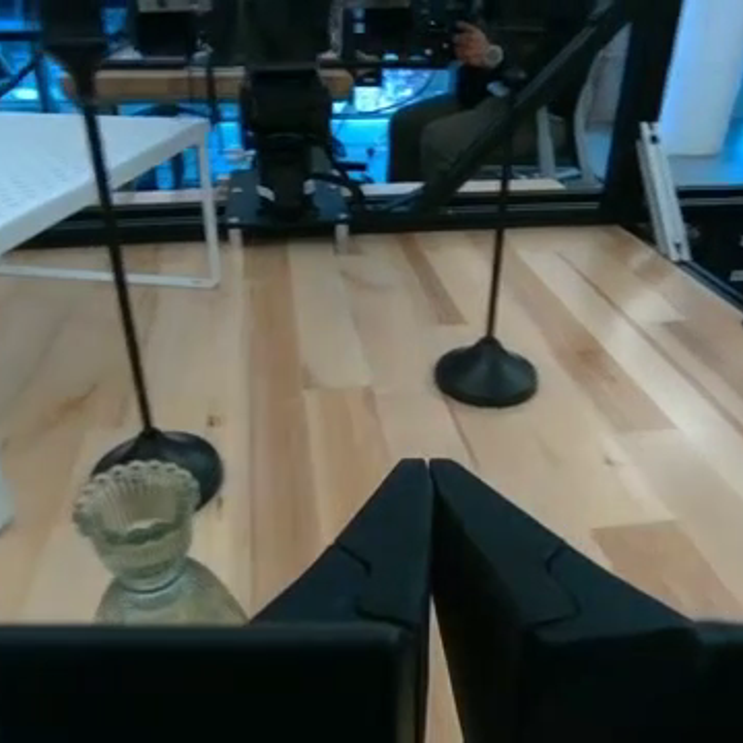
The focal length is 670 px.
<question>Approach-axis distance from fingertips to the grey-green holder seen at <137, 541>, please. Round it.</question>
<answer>8 cm from the fingertips.</answer>
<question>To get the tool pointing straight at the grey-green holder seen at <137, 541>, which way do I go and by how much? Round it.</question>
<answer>Roughly 8 cm left and 6 cm down.</answer>
